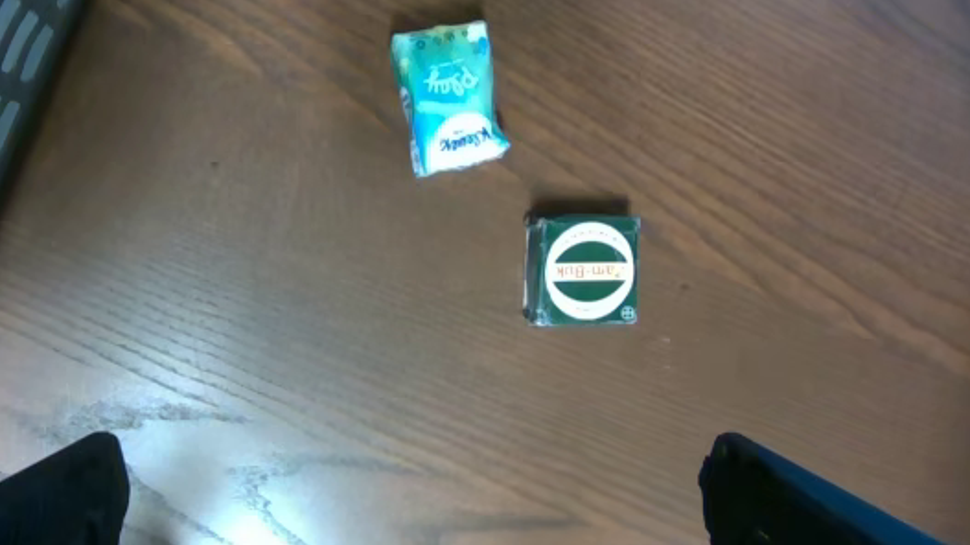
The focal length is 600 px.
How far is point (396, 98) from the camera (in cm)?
34.4
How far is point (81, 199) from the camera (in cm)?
31.8
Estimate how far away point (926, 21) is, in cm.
40.5
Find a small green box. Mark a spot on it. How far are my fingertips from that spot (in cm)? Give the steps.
Where the fingertips would meet: at (402, 470), depth ≈ 9.5 cm
Small green box: at (582, 247), depth ≈ 34.2 cm
Ahead = object depth − fingertip depth = 34.2 − 9.5 = 24.7 cm
Right of the fingertips ≈ 10.0 cm
Down from the fingertips ≈ -4.0 cm
Distance = √(ahead² + right² + down²) = √(24.7² + 10.0² + (-4.0)²) = 26.9 cm
